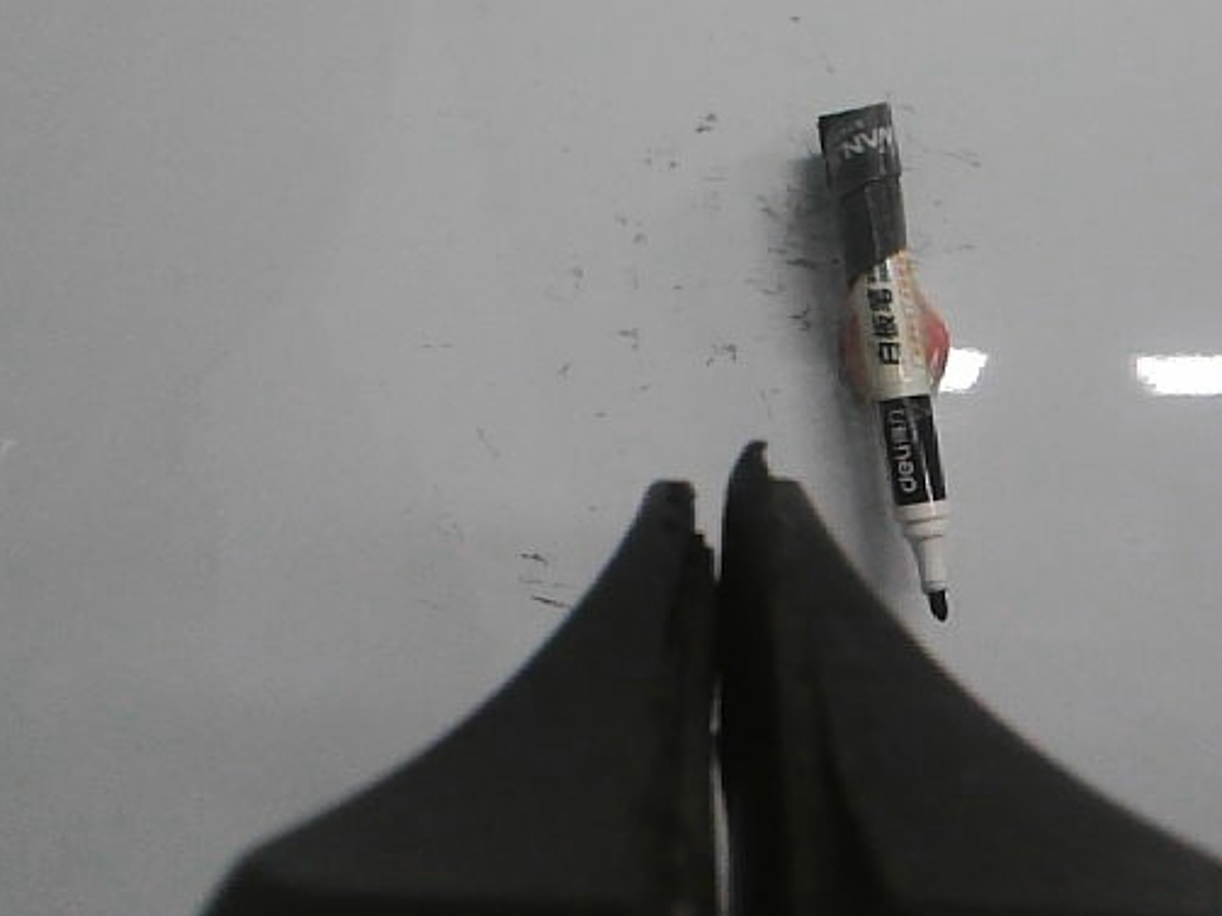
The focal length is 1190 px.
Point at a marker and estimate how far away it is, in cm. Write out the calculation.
Location: (892, 334)
Edge pixels: (847, 368), (943, 358)
Size in pixels = sqrt((943 - 847)^2 + (368 - 358)^2) = 97 px
True size ≈ 2.7 cm
Distance from the camera = focal length * true size / size in pixels = 1190 * 2.7 / 97 = 33.1 cm
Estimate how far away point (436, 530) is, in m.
0.347
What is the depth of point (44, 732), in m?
0.348
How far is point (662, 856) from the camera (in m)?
0.063
